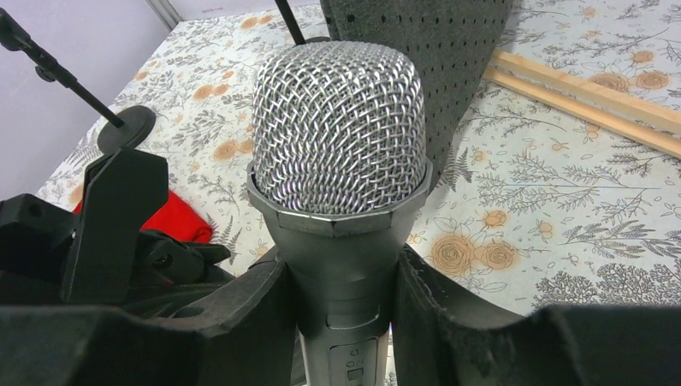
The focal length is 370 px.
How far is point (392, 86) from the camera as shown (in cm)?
8.3

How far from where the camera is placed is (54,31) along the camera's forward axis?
70.5 cm

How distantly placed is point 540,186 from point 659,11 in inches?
11.39

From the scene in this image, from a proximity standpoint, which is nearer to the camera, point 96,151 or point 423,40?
point 423,40

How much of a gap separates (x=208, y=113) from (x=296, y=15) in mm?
268

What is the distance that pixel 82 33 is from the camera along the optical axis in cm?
74.8

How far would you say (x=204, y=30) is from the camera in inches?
32.28

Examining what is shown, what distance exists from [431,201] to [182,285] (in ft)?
0.864

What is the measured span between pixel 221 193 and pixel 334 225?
1.482ft

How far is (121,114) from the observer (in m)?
0.686

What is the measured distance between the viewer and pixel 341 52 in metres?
0.086

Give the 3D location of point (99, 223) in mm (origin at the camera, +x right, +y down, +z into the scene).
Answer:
(-117, 15, 179)

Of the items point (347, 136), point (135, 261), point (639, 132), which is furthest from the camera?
point (639, 132)

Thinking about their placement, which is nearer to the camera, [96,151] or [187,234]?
[187,234]

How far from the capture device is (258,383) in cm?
7.5

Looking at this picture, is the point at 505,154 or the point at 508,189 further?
the point at 505,154

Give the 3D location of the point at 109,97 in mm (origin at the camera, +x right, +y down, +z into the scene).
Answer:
(-501, -207, 803)

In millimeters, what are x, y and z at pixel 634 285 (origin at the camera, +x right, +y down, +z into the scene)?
(237, 75, 291)

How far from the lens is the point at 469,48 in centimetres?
34.3

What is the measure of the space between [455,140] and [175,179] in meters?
0.404

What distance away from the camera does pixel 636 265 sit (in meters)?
0.298

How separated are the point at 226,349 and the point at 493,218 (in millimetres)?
348

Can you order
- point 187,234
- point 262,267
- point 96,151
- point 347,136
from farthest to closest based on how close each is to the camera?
point 96,151 > point 187,234 > point 262,267 > point 347,136
